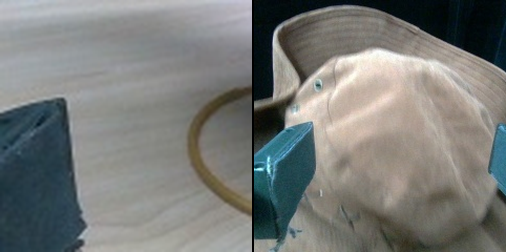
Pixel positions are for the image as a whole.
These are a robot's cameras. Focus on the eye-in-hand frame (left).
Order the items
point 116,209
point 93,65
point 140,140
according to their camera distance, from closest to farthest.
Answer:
point 116,209 < point 140,140 < point 93,65

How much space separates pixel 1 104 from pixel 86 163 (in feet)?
0.295

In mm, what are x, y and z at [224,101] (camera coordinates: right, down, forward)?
(61, -15, 341)

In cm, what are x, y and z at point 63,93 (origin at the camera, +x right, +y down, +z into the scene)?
(-3.7, -2.0, 37.1)

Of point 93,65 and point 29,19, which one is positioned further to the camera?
point 29,19

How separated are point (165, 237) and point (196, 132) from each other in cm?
8.0

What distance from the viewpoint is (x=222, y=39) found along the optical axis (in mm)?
443

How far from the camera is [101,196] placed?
0.273 metres

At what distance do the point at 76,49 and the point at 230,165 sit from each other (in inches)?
7.56

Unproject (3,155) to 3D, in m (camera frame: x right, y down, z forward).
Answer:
(-0.015, 0.004, 0.080)

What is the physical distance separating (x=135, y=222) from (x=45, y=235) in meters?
0.168

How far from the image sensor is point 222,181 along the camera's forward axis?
272 mm

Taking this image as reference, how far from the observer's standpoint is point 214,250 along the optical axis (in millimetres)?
233

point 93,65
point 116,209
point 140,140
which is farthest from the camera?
point 93,65

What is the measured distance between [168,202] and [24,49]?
0.218 meters

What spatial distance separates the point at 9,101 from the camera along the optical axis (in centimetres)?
36.6

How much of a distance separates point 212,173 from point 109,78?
0.137 metres

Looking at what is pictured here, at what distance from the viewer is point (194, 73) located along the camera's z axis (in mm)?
390

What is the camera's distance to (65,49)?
0.437 m

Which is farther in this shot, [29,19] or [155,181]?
[29,19]

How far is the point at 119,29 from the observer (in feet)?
1.543

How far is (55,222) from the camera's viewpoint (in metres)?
0.092
